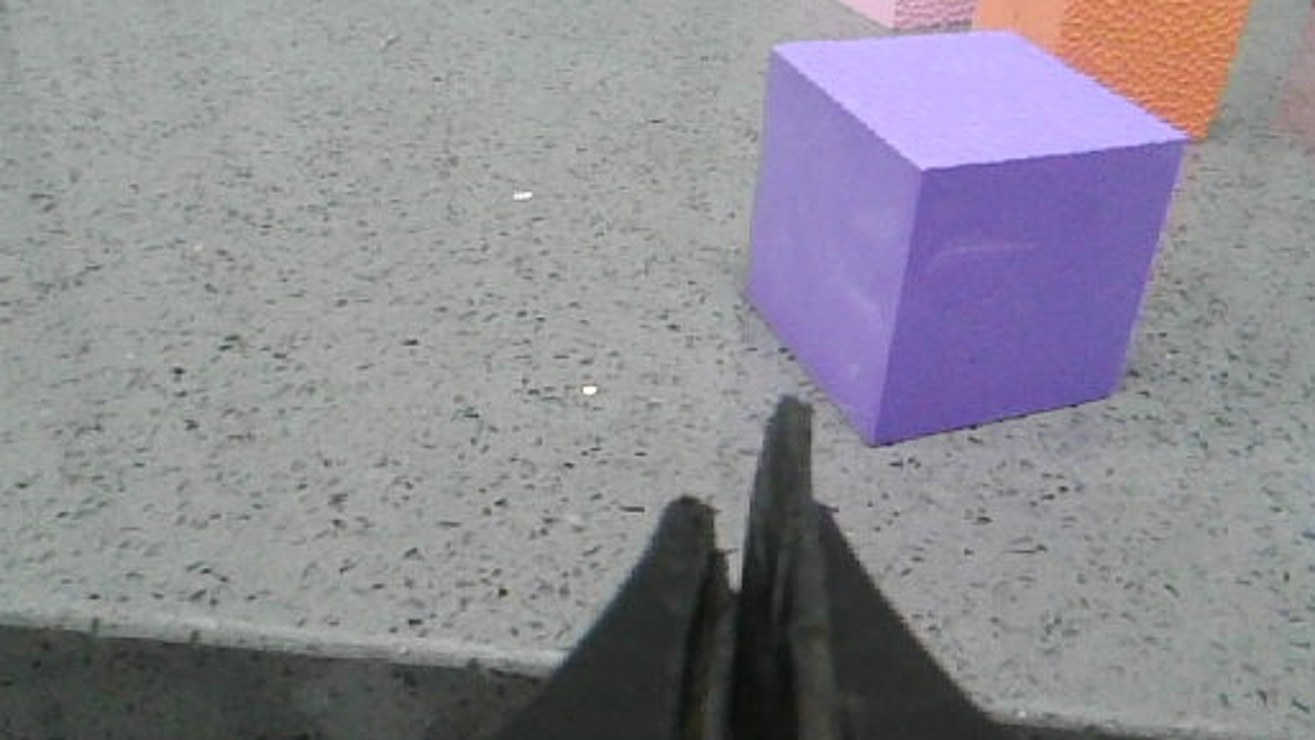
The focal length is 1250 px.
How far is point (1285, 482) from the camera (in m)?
0.244
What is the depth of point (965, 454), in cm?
24.1
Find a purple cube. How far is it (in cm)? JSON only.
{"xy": [963, 236], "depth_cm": 22.1}
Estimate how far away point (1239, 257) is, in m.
0.328
